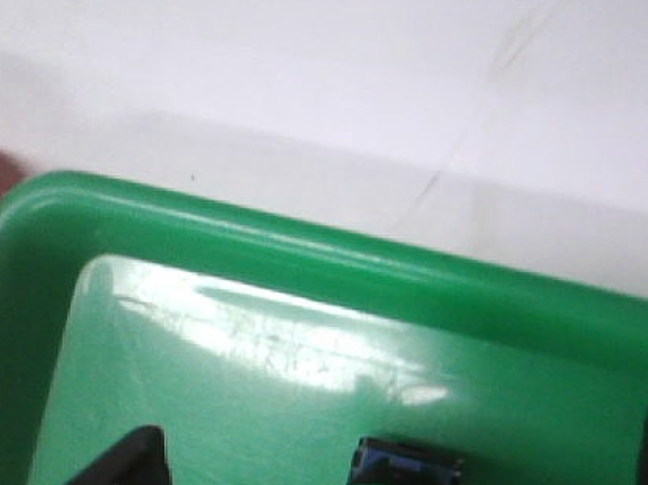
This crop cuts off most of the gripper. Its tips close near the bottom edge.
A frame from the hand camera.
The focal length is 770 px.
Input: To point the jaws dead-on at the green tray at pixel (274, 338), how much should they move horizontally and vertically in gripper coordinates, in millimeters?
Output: left by 41 millimeters and down by 32 millimeters
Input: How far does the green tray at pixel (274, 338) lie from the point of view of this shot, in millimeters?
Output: roughly 235 millimeters
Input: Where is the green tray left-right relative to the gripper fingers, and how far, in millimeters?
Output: left by 41 millimeters
